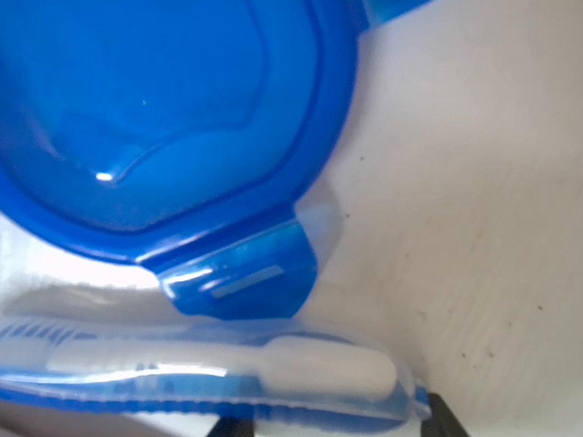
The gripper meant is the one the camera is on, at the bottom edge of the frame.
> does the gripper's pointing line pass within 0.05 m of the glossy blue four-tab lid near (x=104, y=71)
no
